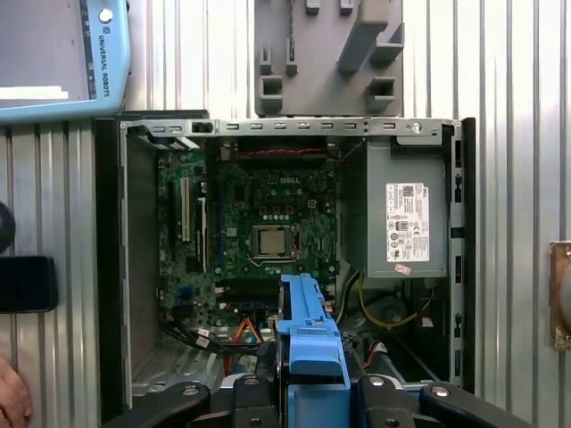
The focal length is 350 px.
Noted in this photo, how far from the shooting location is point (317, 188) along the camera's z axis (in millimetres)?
487

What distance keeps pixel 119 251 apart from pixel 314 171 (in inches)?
10.53

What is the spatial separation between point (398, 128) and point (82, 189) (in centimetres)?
42.8

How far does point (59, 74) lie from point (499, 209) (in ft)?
2.09

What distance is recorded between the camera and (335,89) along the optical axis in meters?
0.49

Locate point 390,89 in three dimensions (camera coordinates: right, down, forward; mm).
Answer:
(139, -170, 466)

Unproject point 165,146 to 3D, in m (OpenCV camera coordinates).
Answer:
(-0.155, -0.092, 0.453)

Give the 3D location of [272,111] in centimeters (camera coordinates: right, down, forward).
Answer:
(-1.8, -14.9, 49.0)

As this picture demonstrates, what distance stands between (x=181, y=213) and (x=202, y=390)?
1.289 ft

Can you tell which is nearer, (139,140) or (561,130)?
(139,140)

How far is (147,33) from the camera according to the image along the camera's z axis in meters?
0.49

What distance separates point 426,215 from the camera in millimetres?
348

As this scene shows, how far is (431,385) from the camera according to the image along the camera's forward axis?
110 millimetres

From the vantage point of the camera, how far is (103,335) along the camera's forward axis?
328 millimetres

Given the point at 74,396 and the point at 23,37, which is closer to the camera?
the point at 23,37

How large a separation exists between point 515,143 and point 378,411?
53.9 cm

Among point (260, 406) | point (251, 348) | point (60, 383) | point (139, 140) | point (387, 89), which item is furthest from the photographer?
point (60, 383)

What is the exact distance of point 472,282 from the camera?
0.34 metres

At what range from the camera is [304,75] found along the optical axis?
19.36 inches

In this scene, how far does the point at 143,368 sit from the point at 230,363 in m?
0.10

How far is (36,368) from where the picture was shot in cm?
49.8

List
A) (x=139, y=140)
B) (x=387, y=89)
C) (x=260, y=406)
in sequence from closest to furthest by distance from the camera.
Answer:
(x=260, y=406) → (x=139, y=140) → (x=387, y=89)

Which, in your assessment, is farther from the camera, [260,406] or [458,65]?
[458,65]
